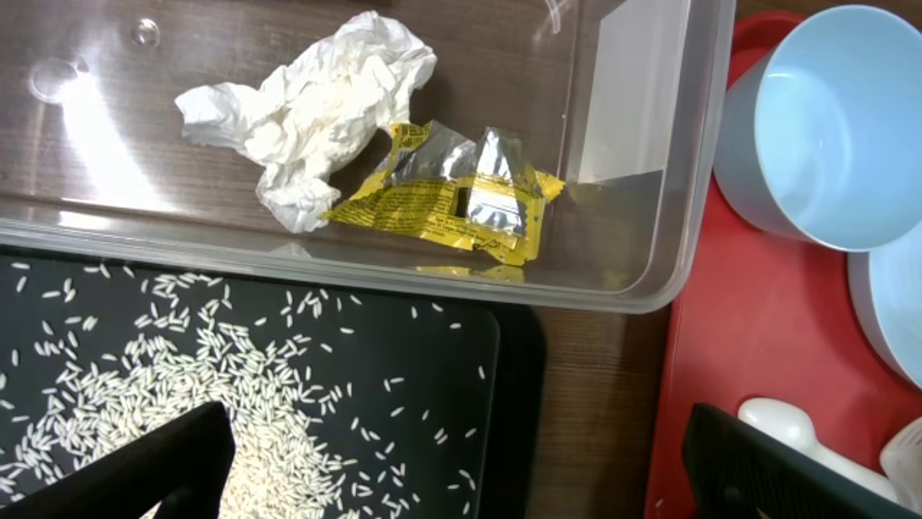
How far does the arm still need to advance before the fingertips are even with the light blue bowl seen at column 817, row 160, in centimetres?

The axial distance from the jaws to the light blue bowl seen at column 817, row 160 is 20.4 cm.

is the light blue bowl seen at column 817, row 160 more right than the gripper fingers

Yes

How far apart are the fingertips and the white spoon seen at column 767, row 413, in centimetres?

From the end effector fingertips to the white spoon seen at column 767, row 413 it is 25.4 cm.

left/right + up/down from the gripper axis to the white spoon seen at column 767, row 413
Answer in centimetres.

To center the white spoon seen at column 767, row 413 on the tool axis, the gripper moves 17.7 cm to the right and 12.5 cm down.

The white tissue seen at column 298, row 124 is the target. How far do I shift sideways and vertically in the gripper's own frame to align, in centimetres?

To center the white tissue seen at column 298, row 124 on the tool axis, the gripper moves 6.6 cm to the left and 3.8 cm up.

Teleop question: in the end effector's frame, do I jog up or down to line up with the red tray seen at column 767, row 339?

To aim directly at the red tray seen at column 767, row 339, the end effector must shift, in its own frame, down.

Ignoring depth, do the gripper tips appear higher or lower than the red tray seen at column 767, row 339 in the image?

In the image, the gripper tips appear lower than the red tray seen at column 767, row 339.

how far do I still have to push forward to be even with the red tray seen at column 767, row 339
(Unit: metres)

Along the tool axis, the red tray seen at column 767, row 339 sits beyond the tool tip by 0.156 m.

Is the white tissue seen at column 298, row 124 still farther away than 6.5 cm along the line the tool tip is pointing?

Yes

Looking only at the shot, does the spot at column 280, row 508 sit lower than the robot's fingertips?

Yes.

